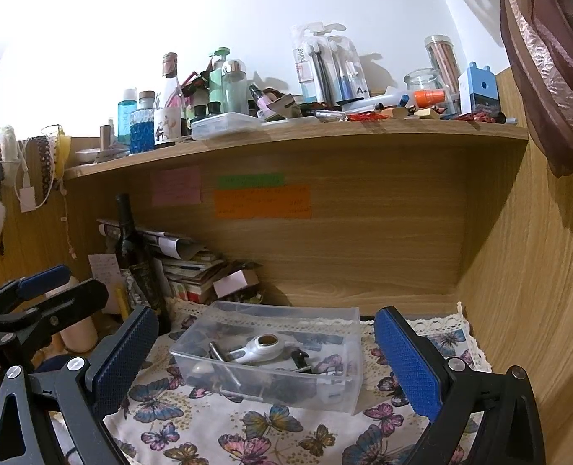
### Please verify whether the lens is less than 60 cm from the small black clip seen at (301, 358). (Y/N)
Y

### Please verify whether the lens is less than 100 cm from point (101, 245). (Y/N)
Y

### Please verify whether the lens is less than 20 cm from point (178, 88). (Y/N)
N

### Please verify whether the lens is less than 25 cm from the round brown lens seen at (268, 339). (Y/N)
N

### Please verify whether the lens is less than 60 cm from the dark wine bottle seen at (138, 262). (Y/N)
Y

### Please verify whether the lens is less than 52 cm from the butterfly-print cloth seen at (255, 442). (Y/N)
Y

